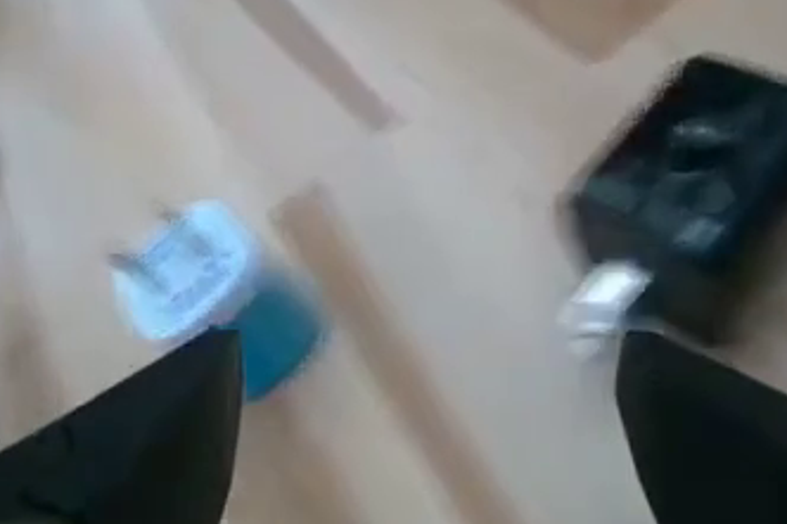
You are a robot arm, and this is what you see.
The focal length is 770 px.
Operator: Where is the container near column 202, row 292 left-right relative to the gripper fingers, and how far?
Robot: left by 1.7 inches
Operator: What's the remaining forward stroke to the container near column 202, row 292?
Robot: 1.8 inches
